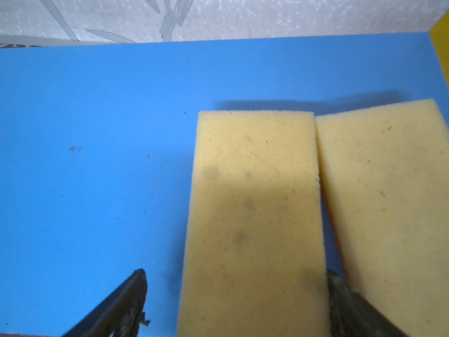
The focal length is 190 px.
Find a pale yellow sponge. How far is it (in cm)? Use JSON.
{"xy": [254, 288], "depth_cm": 7.8}
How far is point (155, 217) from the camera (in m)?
0.122
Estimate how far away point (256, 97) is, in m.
0.142
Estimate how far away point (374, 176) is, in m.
0.099
